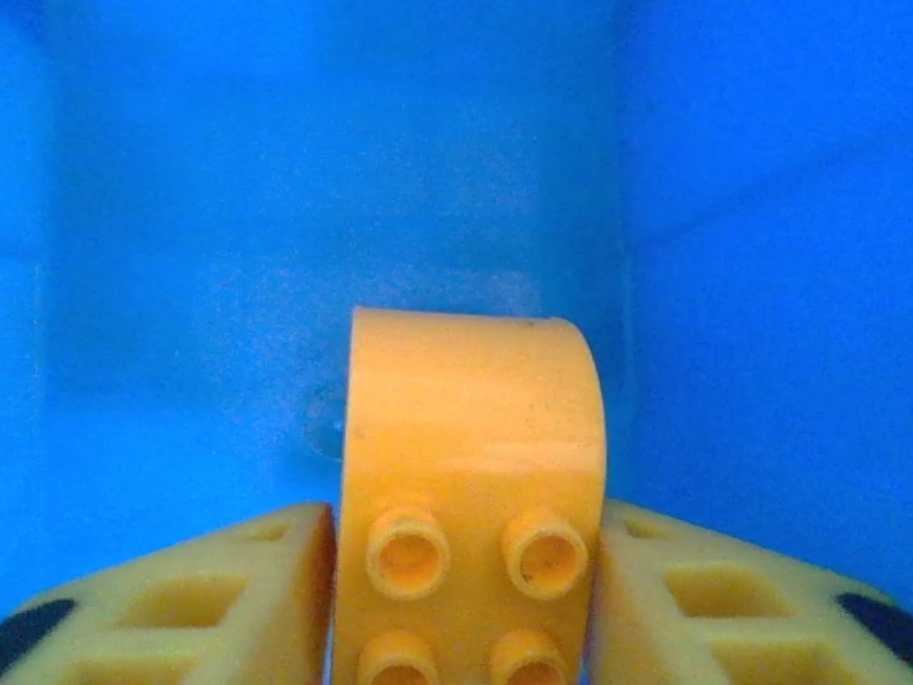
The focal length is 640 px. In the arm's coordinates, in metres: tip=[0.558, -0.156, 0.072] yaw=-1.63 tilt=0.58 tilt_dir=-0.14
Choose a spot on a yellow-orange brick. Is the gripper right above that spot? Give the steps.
Yellow-orange brick: pixel (467, 427)
Where the gripper would land: (451, 536)
Gap right in the image ≈ 0.001 m
Gap up in the image ≈ 0.017 m
Image right, in the arm's axes = (cos(yaw), sin(yaw)) = (cos(-1.63), sin(-1.63)) = (-0.059, -0.998)
Image up, in the arm's axes = (-sin(yaw), cos(yaw)) = (0.998, -0.059)
Move = gap right × image right + gap up × image up = 0.001 × (-0.059, -0.998) + 0.017 × (0.998, -0.059) = (0.017, -0.002) m
New position = tip + move = (0.558, -0.156) + (0.017, -0.002) = (0.575, -0.158) m
Distance to move = √(0.017² + (-0.002)²) = 0.017 m
Lined up (within 0.02 m)? 0.017 < 0.02, so yes
